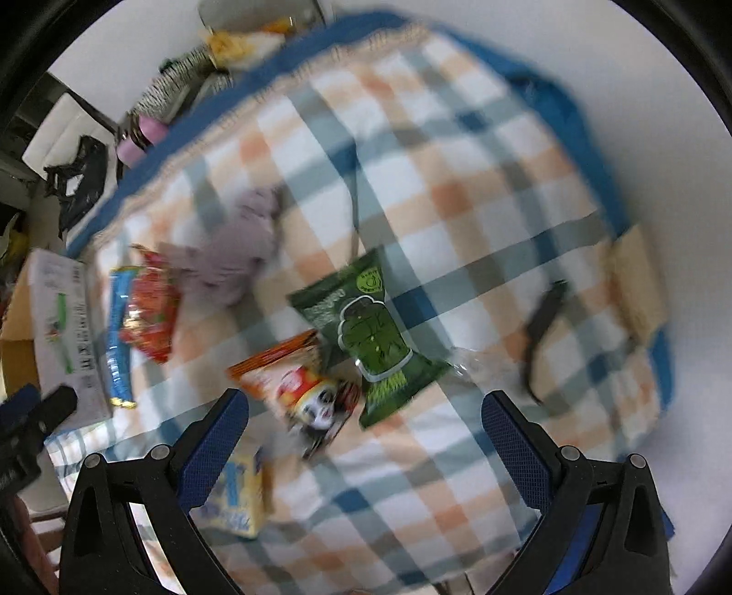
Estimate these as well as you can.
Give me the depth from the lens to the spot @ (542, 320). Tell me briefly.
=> That's 10.5 inches.
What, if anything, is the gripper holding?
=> Nothing
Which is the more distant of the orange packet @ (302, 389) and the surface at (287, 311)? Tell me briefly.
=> The surface at (287, 311), by depth.
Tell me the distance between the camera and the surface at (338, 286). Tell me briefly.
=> About 9.5 inches.
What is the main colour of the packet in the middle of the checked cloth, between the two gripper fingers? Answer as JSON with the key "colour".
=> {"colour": "green"}
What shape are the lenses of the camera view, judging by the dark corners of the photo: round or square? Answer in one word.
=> Round
